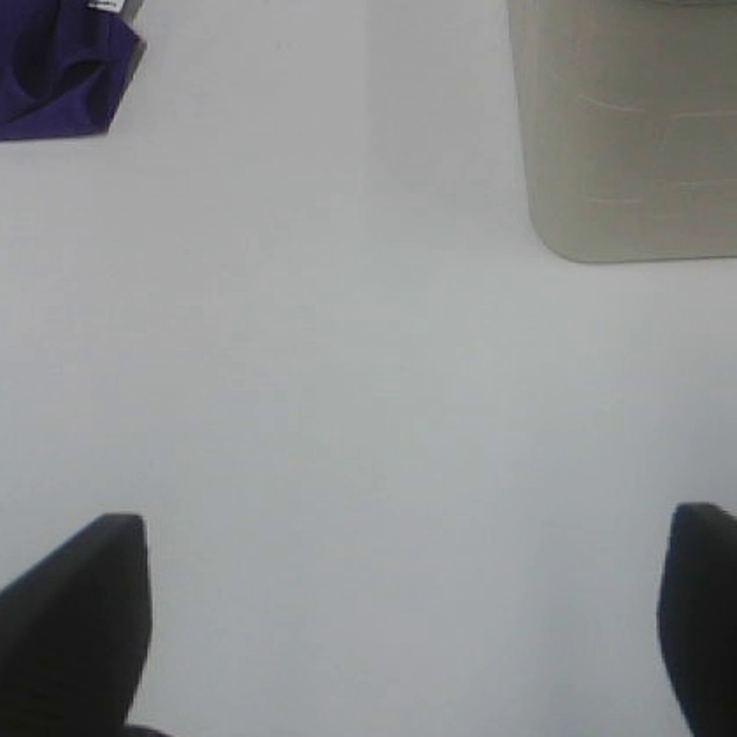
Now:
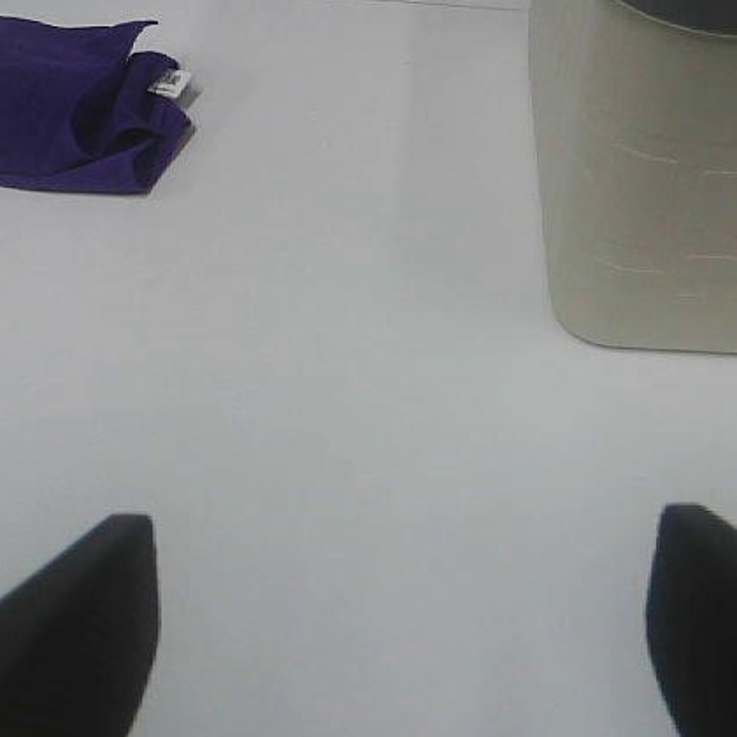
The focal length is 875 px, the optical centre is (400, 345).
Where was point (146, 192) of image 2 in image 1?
[103, 130]
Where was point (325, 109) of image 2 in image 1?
[279, 3]
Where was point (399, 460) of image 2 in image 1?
[393, 408]
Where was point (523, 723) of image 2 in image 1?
[526, 654]
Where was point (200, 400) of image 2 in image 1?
[195, 364]
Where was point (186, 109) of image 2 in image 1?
[132, 22]
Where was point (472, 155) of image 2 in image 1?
[442, 44]
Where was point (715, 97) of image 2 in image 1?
[680, 53]
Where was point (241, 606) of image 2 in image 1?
[260, 569]
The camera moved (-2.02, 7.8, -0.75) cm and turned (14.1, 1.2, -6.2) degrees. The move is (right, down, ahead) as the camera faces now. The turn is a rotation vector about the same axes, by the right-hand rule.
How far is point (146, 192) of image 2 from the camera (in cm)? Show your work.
Same point in image 1: (103, 130)
Lens distortion: small
Without the rotation = (103, 130) rotated by (-14.1, -1.2, 6.2) degrees = (106, 318)
Parallax in y = 318 − 192 = 126 px
Pixels from centre = 318 − 345 = -27 px
Depth = (focal length × move down − pixels from centre × move ahead) / parallax = (875 × 7.8 − (-27) × (-0.75)) / 126 = (6825 − 20.25) / 126 = 6804.75 / 126 = 54.0 cm
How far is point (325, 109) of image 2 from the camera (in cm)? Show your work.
Same point in image 1: (279, 3)
Lens distortion: small
Without the rotation = (279, 3) rotated by (-14.1, -1.2, 6.2) degrees = (293, 222)
Parallax in y = 222 − 109 = 113 px
Pixels from centre = 222 − 345 = -123 px
Depth = (focal length × move down − pixels from centre × move ahead) / parallax = (875 × 7.8 − (-123) × (-0.75)) / 113 = (6825 − 92.25) / 113 = 6732.75 / 113 = 59.6 cm
